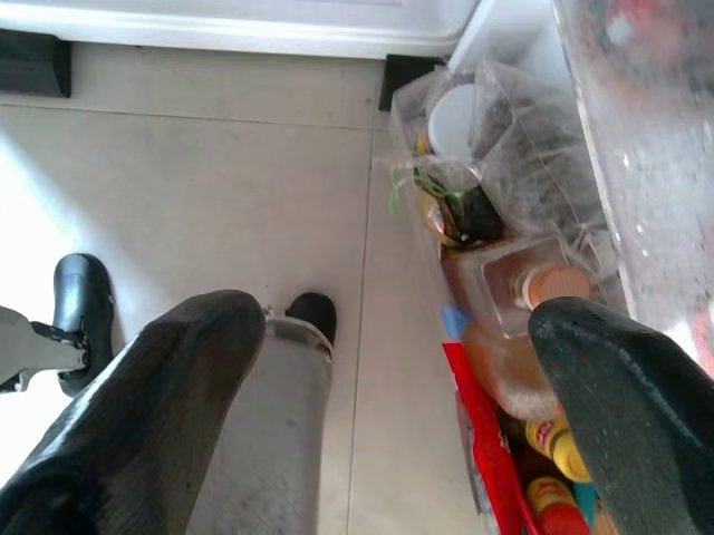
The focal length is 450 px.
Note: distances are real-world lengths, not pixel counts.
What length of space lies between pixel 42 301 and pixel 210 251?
0.236 meters

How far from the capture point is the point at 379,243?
0.607 meters

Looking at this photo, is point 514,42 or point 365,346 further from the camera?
point 365,346

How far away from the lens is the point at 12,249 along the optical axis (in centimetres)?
59.6

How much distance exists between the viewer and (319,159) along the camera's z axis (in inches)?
23.52

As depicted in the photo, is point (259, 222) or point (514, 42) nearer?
point (514, 42)

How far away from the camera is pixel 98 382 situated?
64mm

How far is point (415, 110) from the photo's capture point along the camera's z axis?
580 mm

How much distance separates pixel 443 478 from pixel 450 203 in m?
0.406

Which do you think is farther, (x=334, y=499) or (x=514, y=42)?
(x=334, y=499)

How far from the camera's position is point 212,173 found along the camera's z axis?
59.7 cm

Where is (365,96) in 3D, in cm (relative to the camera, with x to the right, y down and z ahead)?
(0.7, -21.4, 58.5)

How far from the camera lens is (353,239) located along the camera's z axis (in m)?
0.606

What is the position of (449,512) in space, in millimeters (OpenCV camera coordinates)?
(126, 358, 628)

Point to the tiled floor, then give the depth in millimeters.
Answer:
[201, 188], 597 millimeters

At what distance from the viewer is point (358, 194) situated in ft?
1.970

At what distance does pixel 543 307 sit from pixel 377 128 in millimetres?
525

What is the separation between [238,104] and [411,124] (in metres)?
0.231
